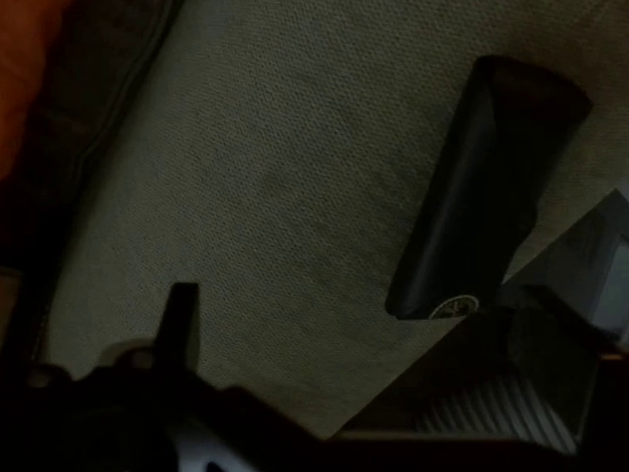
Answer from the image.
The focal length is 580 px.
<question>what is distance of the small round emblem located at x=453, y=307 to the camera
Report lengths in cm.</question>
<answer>approx. 37.4 centimetres</answer>
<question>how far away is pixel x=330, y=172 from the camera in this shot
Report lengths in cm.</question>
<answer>approx. 36.6 centimetres</answer>
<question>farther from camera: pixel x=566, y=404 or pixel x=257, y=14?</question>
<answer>pixel x=257, y=14</answer>
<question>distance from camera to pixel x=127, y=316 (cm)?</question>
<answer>approx. 46.4 centimetres</answer>
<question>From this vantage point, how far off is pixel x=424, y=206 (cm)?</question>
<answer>approx. 34.6 centimetres</answer>
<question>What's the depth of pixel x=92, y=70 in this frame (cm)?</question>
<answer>approx. 53.4 centimetres</answer>
